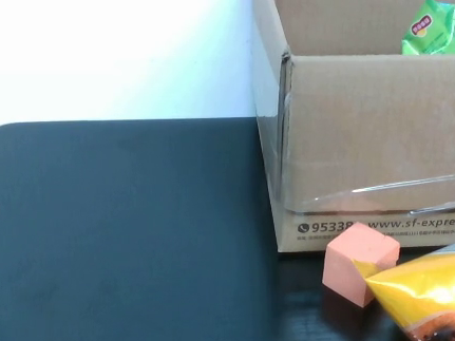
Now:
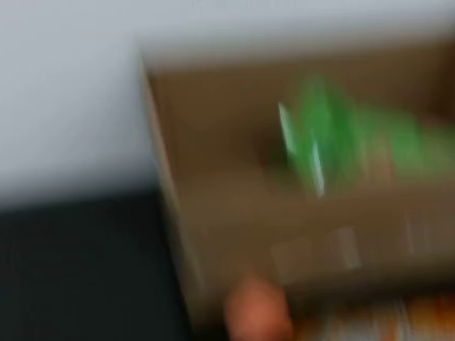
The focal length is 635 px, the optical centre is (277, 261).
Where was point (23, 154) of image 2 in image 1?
[127, 110]
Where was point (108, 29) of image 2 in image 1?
out of view
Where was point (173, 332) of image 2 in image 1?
[263, 275]
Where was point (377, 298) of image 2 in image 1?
out of view
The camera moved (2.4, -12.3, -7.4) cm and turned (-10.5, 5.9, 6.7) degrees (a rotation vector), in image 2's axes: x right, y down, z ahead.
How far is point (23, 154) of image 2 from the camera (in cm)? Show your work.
Match in image 1: (127, 110)
Lens distortion: small
Without the rotation = (127, 110) rotated by (10.5, -5.9, -6.7) degrees = (18, -2)
Parallax in y = -2 − 154 = -156 px
Pixels from centre = -2 − 261 = -263 px
Depth = (focal length × move down − pixels from centre × move ahead) / parallax = (635 × (-12.3) − (-263) × (-7.4)) / (-156) = (-7810.5 − 1946.2) / (-156) = -9756.7 / (-156) = 62.5 cm
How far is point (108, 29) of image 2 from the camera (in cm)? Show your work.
Match in image 1: out of view, so can't triangulate
Depth ≈ 54.9 cm
